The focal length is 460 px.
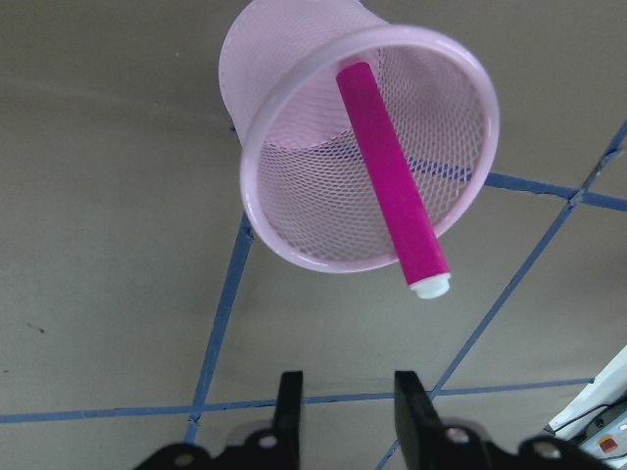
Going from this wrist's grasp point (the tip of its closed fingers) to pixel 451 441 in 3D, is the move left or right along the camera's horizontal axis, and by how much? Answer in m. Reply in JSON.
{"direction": "right", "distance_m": 0.022}

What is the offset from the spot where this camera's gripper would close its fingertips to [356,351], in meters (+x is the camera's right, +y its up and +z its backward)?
(0.022, -0.040, -0.224)

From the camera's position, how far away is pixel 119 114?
0.214m

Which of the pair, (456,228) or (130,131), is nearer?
(130,131)

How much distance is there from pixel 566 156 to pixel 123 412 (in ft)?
1.230

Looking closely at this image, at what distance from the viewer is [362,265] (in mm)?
179

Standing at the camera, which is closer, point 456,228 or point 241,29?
point 241,29

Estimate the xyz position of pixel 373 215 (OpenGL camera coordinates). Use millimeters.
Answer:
(25, 8, -196)

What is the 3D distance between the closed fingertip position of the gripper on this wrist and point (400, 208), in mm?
69

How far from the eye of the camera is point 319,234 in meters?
0.185

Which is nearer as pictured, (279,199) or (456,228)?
(279,199)

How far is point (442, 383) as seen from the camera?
0.460 m

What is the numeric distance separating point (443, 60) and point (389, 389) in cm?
35.8

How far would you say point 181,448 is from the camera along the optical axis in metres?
0.109

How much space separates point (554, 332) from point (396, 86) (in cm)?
36.2

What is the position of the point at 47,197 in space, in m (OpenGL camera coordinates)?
(-0.135, 0.019, -0.229)

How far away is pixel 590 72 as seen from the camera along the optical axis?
0.272 metres

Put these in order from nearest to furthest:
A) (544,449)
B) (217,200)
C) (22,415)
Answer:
(544,449)
(217,200)
(22,415)

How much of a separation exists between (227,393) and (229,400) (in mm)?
12

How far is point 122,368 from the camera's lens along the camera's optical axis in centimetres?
32.2

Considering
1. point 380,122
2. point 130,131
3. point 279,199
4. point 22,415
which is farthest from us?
point 22,415

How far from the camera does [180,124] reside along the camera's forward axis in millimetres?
225

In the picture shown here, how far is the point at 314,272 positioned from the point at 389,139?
167 mm

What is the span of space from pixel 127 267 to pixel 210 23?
0.481 ft

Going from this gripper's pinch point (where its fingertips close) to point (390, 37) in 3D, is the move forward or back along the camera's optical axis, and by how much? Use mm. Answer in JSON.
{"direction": "back", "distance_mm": 40}

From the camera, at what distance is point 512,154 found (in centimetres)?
29.5

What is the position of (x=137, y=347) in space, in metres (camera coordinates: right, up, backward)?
(-0.122, -0.077, -0.312)
